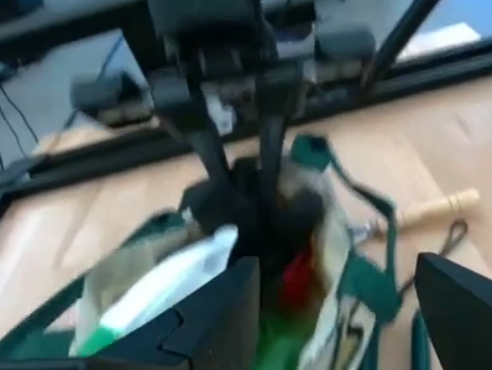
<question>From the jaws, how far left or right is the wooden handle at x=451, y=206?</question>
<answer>right by 12.7 cm</answer>
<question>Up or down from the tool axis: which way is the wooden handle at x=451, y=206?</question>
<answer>down</answer>
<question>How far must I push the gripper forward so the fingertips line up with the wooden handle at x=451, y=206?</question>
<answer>about 23.6 cm</answer>
